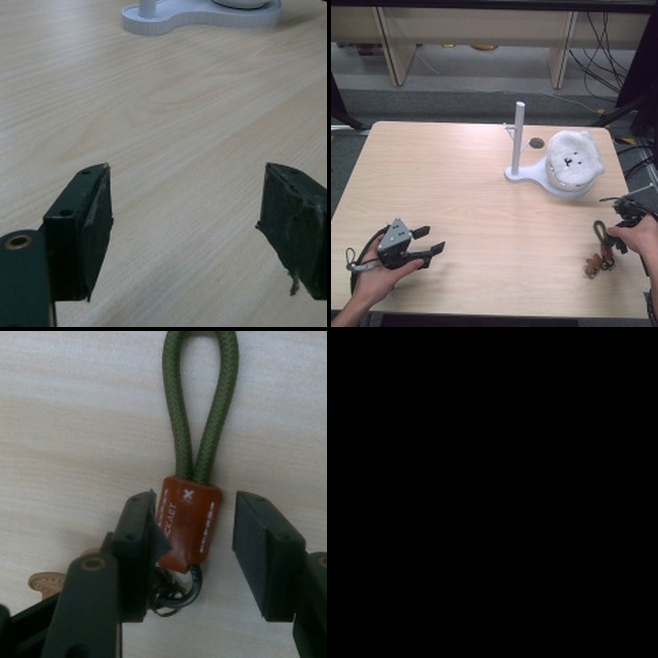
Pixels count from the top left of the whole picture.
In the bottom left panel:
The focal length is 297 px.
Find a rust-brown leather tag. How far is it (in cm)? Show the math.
Pixel: (189, 526)
Endpoints: (172, 570), (194, 484)
Apparent size = sqrt((194 - 172)^2 + (570 - 484)^2) = 89 px
True size: about 3.8 cm
Depth = focal length * true size / apparent size = 297 * 3.8 / 89 = 12.7 cm
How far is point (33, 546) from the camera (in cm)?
14.8
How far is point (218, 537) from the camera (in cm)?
13.3
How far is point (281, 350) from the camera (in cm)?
11.6
